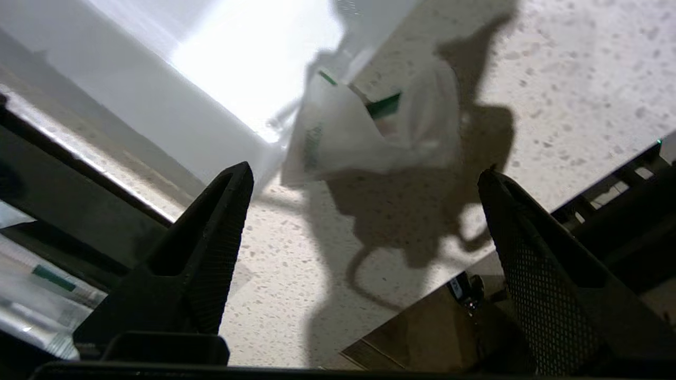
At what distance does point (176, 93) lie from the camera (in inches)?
11.52

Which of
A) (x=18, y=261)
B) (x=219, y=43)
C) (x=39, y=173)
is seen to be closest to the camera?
(x=39, y=173)

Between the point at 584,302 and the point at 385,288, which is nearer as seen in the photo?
the point at 584,302

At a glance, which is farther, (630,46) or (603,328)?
(630,46)

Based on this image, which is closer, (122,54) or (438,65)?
(438,65)

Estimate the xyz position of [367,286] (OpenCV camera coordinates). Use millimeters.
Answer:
(21, 63, 237)

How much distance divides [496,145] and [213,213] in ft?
0.473

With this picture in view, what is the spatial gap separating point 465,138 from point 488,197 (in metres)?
0.066

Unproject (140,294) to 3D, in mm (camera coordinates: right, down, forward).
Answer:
(-41, 21, 71)

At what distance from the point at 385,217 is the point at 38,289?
0.255 m

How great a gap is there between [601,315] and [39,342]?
1.146ft

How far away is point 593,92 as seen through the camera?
15.7cm

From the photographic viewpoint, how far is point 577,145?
0.558ft

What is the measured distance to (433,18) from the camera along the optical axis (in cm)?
15.3

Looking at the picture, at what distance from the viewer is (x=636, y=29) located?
0.143 metres

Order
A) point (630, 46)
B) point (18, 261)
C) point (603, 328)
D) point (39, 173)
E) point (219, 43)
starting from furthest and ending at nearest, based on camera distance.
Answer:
1. point (219, 43)
2. point (18, 261)
3. point (39, 173)
4. point (630, 46)
5. point (603, 328)

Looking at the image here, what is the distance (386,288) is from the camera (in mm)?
236

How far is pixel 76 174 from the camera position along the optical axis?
207 mm

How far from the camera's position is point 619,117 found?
0.161 metres

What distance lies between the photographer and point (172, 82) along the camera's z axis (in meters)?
0.299

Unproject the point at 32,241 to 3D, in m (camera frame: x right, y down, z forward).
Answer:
(-0.218, 0.033, 0.244)

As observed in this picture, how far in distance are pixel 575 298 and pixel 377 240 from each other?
0.146 metres

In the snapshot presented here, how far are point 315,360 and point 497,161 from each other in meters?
0.215
